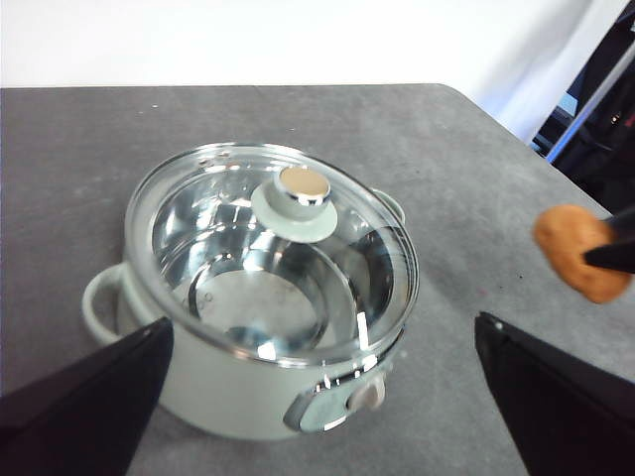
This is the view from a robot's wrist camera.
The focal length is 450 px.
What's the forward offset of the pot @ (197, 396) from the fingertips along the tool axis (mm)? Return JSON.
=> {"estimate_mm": 151}
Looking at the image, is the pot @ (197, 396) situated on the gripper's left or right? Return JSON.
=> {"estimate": "left"}
